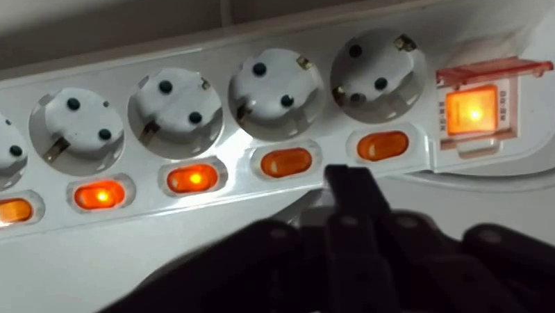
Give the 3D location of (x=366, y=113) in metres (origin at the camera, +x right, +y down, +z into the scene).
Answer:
(0.038, -0.019, 0.222)

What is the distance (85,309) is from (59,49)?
5.97 inches

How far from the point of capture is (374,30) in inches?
8.04

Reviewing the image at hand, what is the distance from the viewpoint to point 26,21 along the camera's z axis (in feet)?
0.76

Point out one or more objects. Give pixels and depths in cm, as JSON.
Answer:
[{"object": "switch", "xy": [382, 145], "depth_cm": 22.1}]

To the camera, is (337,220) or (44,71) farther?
(44,71)

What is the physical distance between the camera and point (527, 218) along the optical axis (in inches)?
12.08

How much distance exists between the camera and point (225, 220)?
28.3 centimetres

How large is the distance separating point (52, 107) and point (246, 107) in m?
0.08

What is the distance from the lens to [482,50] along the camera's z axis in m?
0.21

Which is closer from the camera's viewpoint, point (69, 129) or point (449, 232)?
point (69, 129)

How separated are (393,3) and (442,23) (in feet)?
0.07

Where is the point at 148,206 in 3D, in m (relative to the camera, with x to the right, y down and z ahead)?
(-0.058, 0.022, 0.227)

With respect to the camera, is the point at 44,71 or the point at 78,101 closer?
the point at 44,71

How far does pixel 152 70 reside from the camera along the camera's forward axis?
0.658ft

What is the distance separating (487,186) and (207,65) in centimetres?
15.4

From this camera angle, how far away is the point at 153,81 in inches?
8.45

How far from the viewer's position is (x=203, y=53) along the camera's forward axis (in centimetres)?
19.9
